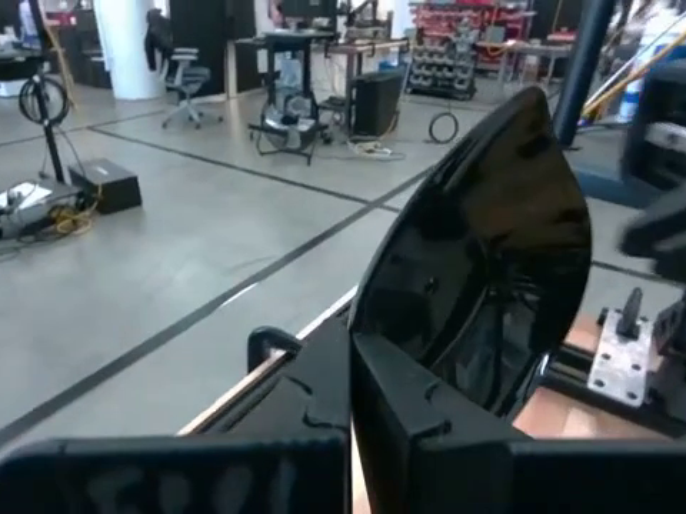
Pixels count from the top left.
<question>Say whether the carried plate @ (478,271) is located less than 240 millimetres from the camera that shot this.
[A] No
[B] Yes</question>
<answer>B</answer>
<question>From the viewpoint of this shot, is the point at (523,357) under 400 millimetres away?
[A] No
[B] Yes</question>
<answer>B</answer>
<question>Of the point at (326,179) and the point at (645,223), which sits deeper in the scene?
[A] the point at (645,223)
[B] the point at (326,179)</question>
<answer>B</answer>
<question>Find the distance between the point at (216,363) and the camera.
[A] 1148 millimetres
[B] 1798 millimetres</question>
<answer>B</answer>
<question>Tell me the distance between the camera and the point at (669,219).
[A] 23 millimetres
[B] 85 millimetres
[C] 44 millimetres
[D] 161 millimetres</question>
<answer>D</answer>
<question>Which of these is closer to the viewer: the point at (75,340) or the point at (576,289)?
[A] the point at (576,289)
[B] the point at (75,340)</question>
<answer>A</answer>
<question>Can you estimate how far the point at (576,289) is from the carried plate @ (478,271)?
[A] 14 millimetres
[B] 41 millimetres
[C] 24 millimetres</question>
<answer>B</answer>
